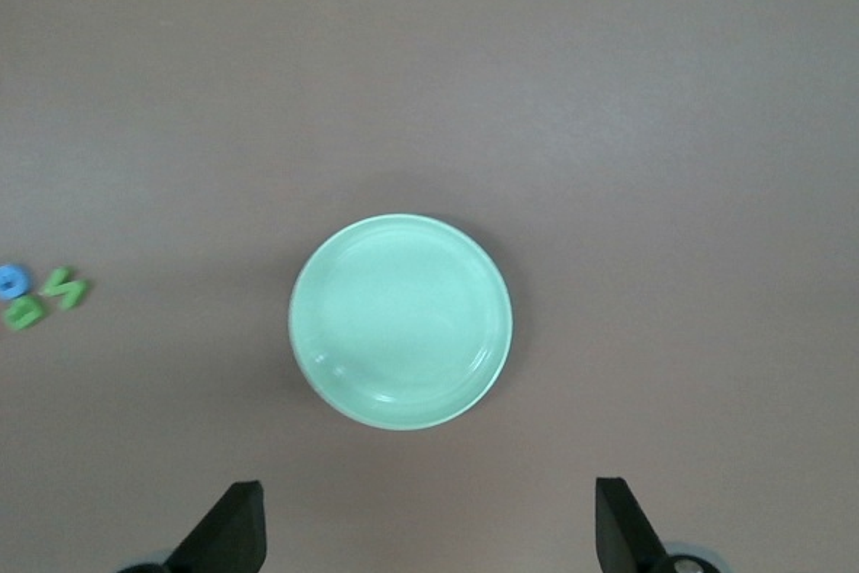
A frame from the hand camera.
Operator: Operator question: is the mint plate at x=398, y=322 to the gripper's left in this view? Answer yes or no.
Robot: Yes.
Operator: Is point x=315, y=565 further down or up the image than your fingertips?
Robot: Down.
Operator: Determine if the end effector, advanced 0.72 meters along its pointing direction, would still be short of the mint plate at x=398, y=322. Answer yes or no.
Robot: No.
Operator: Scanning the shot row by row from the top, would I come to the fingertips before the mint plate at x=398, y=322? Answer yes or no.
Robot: No.
